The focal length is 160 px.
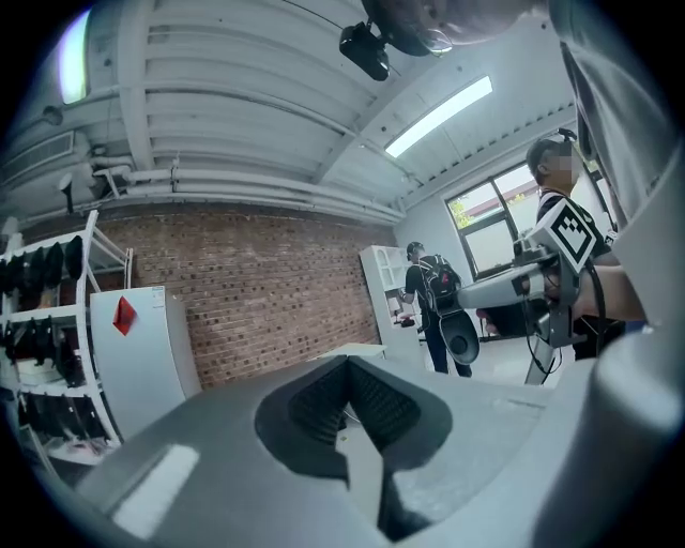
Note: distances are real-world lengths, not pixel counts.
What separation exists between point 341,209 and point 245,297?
167.3 cm

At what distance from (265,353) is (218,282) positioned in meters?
0.79

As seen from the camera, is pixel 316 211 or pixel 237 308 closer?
pixel 237 308

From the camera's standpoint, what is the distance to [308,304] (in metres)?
1.72

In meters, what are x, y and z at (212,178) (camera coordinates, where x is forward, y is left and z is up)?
(1.018, 1.116, 0.827)

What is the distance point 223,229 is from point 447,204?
3450mm

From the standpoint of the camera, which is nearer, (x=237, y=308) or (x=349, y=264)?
(x=237, y=308)

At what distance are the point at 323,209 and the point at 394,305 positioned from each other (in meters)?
1.63

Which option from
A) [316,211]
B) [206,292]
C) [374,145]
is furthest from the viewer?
[316,211]

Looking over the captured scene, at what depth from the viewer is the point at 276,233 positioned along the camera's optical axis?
169.7 cm

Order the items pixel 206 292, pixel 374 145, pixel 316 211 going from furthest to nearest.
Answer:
1. pixel 316 211
2. pixel 374 145
3. pixel 206 292

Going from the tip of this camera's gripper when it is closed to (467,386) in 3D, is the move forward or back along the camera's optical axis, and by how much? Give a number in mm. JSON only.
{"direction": "back", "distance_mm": 54}

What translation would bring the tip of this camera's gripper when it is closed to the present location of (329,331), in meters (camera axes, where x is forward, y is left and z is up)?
(1.657, 0.175, -0.586)

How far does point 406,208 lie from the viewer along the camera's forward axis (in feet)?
9.39

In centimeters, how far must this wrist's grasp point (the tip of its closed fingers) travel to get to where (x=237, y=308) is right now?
154.0

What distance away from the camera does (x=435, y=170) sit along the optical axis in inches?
85.68

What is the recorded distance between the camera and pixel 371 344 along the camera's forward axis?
2.08m

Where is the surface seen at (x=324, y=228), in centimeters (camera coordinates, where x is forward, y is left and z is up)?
(213.6, 25.8, 63.9)

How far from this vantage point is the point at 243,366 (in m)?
1.17

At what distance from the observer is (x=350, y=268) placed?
2.22 meters

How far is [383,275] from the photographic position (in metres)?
2.11

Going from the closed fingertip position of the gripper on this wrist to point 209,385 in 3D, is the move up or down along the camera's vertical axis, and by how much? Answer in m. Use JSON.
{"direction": "down", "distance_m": 0.872}

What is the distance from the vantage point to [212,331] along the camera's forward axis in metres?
1.10

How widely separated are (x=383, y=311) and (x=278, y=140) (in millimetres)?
2313

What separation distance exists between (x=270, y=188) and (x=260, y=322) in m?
1.35

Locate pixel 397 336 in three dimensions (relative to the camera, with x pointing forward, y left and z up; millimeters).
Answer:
(1903, -680, -778)
